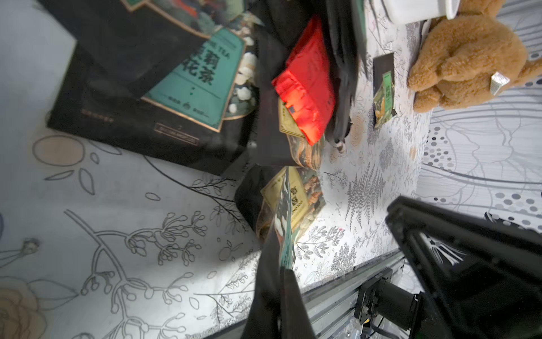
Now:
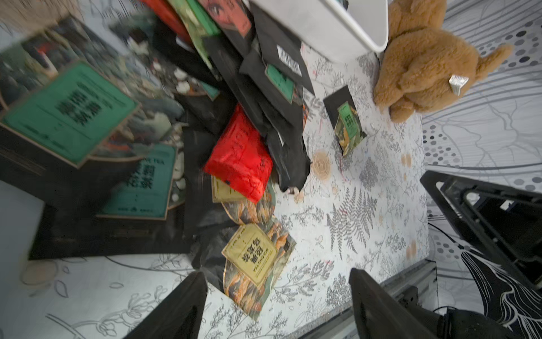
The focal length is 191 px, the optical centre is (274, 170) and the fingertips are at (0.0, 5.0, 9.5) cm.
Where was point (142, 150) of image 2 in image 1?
[209, 27]
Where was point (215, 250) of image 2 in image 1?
[258, 186]
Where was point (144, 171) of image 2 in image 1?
[206, 58]
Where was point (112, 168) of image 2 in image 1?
[174, 33]
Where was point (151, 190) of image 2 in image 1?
[210, 88]
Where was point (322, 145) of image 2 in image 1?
[362, 109]
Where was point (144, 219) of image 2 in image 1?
[195, 123]
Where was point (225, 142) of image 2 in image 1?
[302, 58]
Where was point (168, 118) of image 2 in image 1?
[243, 0]
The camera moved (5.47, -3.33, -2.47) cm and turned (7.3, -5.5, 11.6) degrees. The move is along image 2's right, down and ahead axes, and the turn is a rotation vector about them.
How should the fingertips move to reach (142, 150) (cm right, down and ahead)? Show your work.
Match in image 1: (209, 27)
Lens distortion: small
Corrected for the turn = (209, 27) rotated by (-7.3, 5.5, -11.6) degrees = (211, 78)
Parallax in y = 78 - 150 = -72 px
Pixels from centre = 78 - 170 = -92 px
Depth = (focal length * move down - pixels from centre * move ahead) / parallax = (191 * (-3.33) - (-92) * (-2.47)) / (-72) = (-636.03 - 227.24) / (-72) = -863.27 / (-72) = 12.0 cm
Right of the camera = (x - centre x) * depth / focal length = (142 - 274) * 12.0 / 191 = -8.3 cm
Down from the camera = (y - centre y) * depth / focal length = (150 - 170) * 12.0 / 191 = -1.3 cm
Offset = (right, down, depth) - fingertips = (-8.3, -1.3, 12.0) - (0.0, 5.0, 9.5) = (-8.3, -6.3, 2.5) cm
Between the fingers? no
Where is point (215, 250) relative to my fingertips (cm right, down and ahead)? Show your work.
Match in image 1: (258, 186)
Lens distortion: small
Corrected for the turn = (258, 186) rotated by (-7.3, 5.5, -11.6) degrees = (282, 212)
Parallax in x = 282 - 215 = 67 px
Pixels from centre = 282 - 274 = 8 px
Depth = (focal length * move right - pixels from centre * move ahead) / parallax = (191 * 5.47 - 8 * (-2.47)) / 67 = (1044.77 - (-19.76)) / 67 = 1064.53 / 67 = 15.9 cm
Right of the camera ~ -4.9 cm
Down from the camera ~ 6.2 cm
Offset = (right, down, depth) - fingertips = (-4.9, 6.2, 15.9) - (0.0, 5.0, 9.5) = (-4.9, 1.2, 6.4) cm
Between the fingers? no
